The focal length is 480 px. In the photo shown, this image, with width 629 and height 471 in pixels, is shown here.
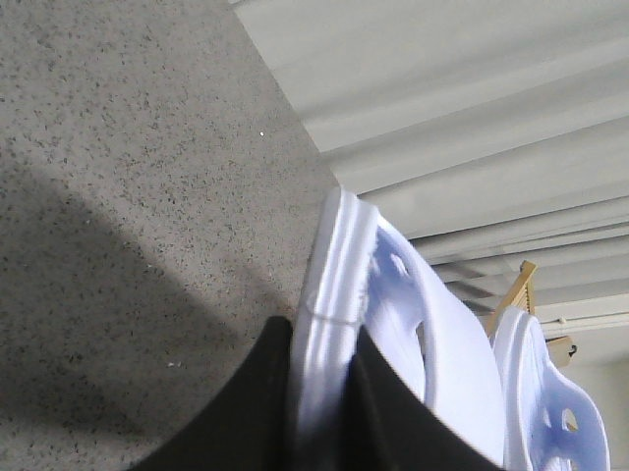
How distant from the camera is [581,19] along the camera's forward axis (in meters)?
0.53

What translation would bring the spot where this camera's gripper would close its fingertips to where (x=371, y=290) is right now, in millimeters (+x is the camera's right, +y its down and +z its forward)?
(19, -8, 43)

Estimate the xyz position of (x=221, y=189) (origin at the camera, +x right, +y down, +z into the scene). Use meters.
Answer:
(-0.078, -0.022, 0.402)

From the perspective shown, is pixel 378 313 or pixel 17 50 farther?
pixel 17 50

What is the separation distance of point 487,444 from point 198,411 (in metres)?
0.22

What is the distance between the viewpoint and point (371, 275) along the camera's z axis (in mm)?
158

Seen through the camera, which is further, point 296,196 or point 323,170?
point 323,170

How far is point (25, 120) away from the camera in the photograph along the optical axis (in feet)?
0.77

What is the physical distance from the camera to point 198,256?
35.1 centimetres

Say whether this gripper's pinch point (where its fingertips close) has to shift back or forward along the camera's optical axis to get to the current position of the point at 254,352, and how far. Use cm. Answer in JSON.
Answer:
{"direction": "back", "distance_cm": 2.3}

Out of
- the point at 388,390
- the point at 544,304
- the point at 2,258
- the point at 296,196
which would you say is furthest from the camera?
the point at 544,304

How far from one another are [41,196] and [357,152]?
0.53m

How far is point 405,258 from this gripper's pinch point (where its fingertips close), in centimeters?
4.6

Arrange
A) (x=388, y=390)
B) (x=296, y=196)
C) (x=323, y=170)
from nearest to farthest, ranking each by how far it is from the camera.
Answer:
(x=388, y=390) < (x=296, y=196) < (x=323, y=170)

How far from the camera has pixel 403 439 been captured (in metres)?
0.07

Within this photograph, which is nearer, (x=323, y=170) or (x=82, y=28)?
(x=82, y=28)

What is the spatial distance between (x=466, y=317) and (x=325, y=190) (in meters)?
0.53

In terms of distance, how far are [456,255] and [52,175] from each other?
0.90 metres

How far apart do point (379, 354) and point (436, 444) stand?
0.092 ft

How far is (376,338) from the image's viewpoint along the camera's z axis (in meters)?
0.16

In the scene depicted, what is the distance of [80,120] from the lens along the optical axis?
0.27 m

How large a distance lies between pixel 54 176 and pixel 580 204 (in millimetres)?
842

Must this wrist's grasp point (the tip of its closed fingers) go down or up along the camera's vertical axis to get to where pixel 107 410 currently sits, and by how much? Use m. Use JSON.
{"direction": "down", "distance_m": 0.066}

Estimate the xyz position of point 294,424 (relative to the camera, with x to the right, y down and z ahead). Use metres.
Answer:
(-0.004, 0.038, 0.088)

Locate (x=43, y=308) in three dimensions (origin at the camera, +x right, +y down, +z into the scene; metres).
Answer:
(-0.125, 0.043, 0.225)

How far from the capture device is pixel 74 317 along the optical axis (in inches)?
9.43

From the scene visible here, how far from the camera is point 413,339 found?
15.6 centimetres
